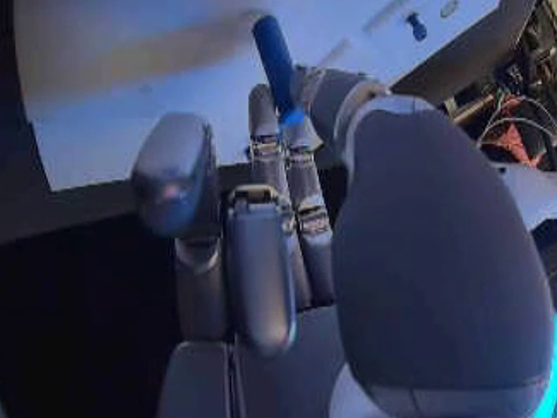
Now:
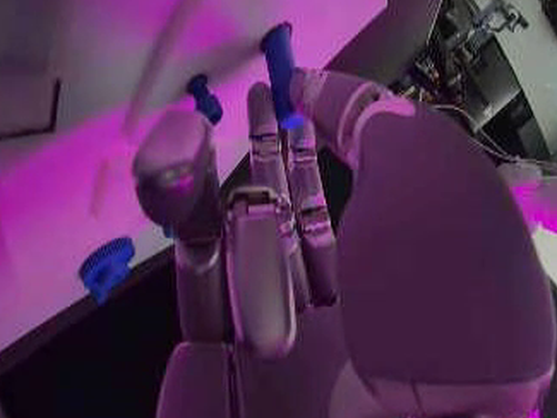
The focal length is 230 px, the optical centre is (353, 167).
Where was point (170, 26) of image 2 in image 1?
out of view
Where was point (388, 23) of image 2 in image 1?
[495, 22]
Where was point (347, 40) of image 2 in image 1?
[471, 25]
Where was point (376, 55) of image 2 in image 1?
[480, 45]
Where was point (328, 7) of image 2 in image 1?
out of view
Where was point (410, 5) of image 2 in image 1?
[511, 11]
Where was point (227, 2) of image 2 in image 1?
out of view
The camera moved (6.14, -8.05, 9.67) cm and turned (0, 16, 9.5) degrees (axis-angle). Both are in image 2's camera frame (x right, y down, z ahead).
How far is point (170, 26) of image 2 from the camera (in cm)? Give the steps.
Same point in image 1: out of view, so can't triangulate
Depth ≈ 6.7 cm
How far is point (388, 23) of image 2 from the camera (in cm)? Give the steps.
Same point in image 1: (495, 22)
Lens distortion: too large to triangulate
Depth ≈ 25.3 cm
